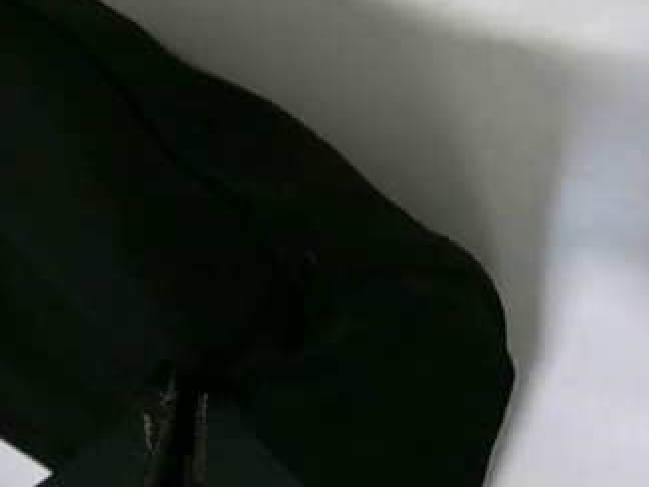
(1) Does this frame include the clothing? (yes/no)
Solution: yes
